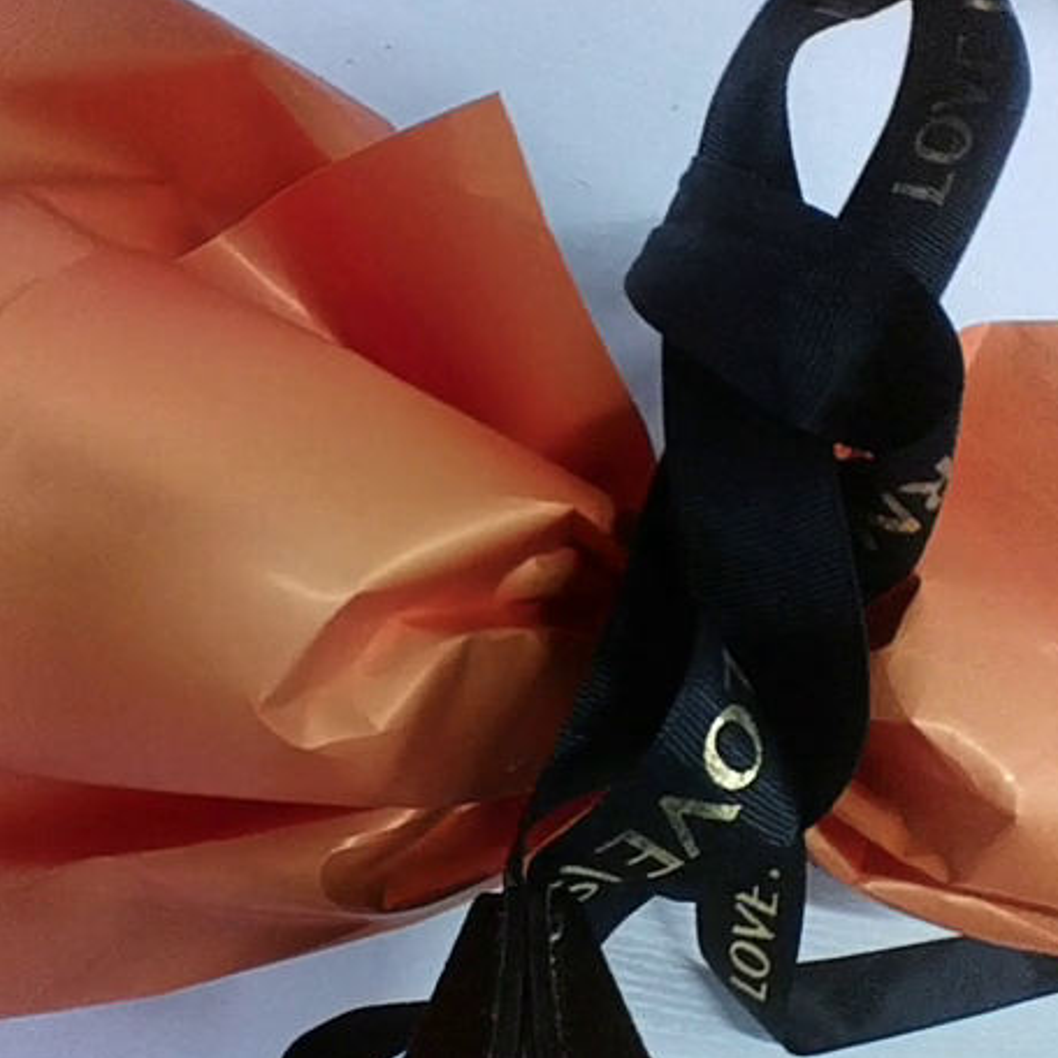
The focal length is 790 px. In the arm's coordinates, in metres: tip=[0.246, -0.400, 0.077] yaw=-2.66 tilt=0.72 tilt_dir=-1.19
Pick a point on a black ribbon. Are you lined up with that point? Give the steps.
Black ribbon: at (718, 727)
Spot straight below the gripper: (509, 841)
Error right in the picture ~ 0.021 m
Error up in the picture ~ 0.025 m
Picture right, in the arm's axes = (cos(yaw), sin(yaw)) = (cos(-2.66), sin(-2.66)) = (-0.886, -0.463)
Picture up, in the arm's axes = (-sin(yaw), cos(yaw)) = (0.463, -0.886)
Move = error right * picture right + error up * picture up = 0.021 * (-0.886, -0.463) + 0.025 * (0.463, -0.886) = (-0.007, -0.032) m
Target = tip + move = (0.246, -0.400) + (-0.007, -0.032) = (0.239, -0.432) m
Length of the move = sqrt((-0.007)**2 + (-0.032)**2) = 0.033 m
Lined up (within 0.02 m)? 0.033 >= 0.02, so no
